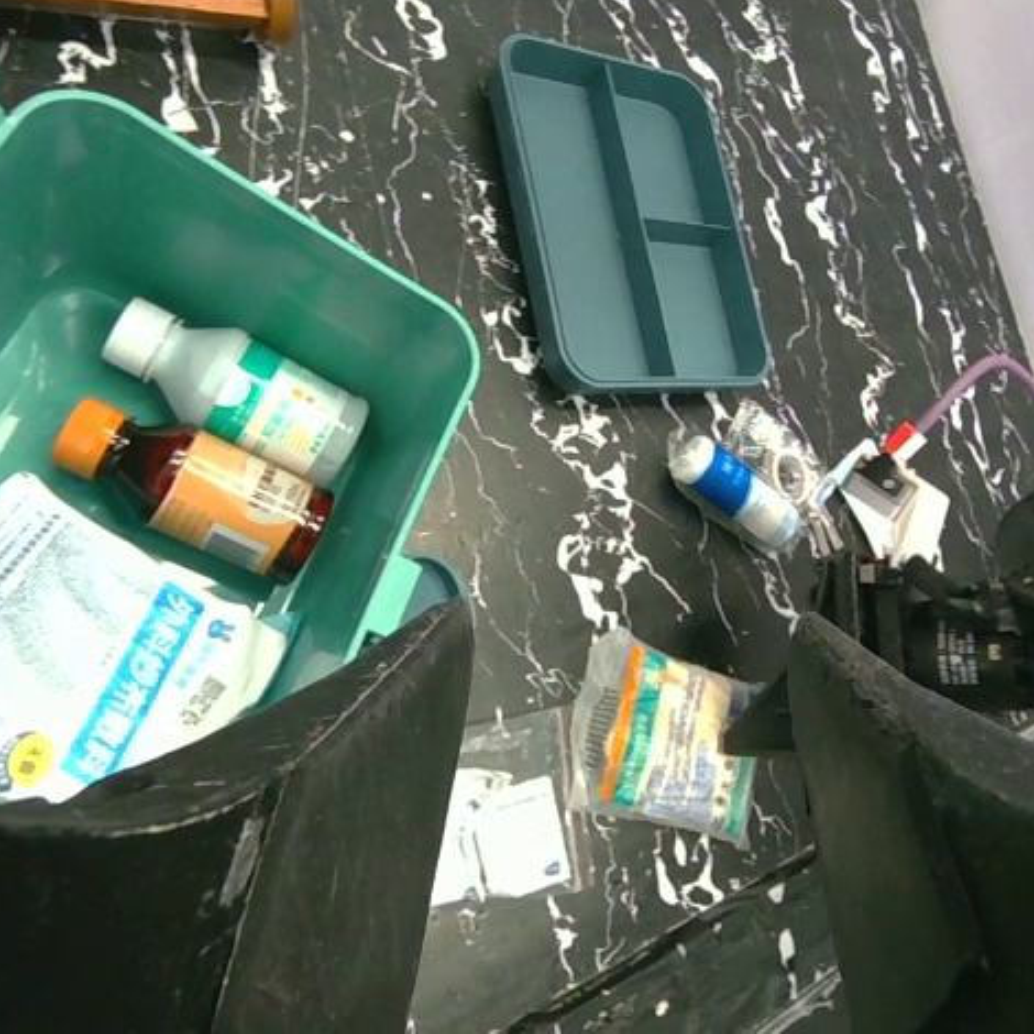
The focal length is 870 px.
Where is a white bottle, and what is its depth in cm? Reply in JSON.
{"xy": [236, 383], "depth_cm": 34.2}
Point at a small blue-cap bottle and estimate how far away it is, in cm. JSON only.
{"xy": [738, 485], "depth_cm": 50.6}
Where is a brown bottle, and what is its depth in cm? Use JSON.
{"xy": [201, 485], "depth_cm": 32.7}
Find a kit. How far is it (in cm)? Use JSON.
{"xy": [390, 309], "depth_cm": 32.0}
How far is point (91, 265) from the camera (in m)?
0.345
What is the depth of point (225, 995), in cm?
6.8
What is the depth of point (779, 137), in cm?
65.1
